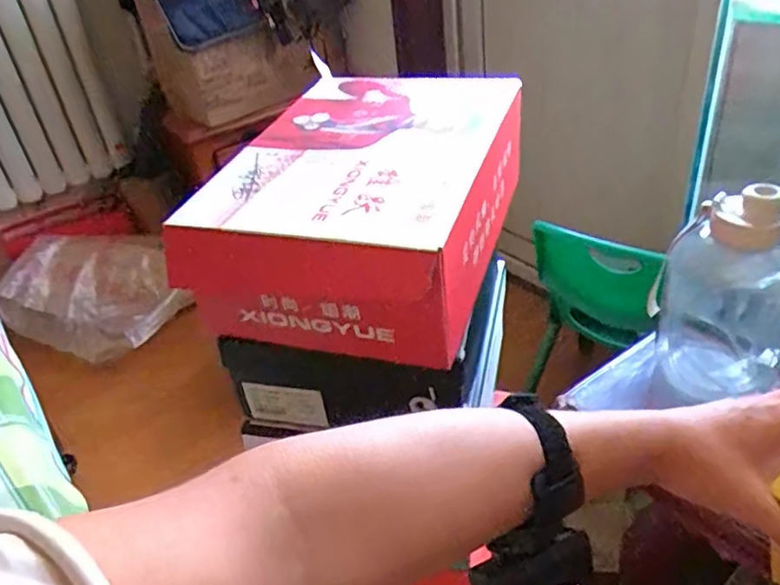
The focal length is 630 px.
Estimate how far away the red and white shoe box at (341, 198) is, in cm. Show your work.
Edges: (162, 225), (503, 225)
Real size ≈ 32.8 cm
Size in pixels = 503 - 162 = 341 px
Depth = focal length × real size / size in pixels = 630 × 32.8 / 341 = 60.6 cm
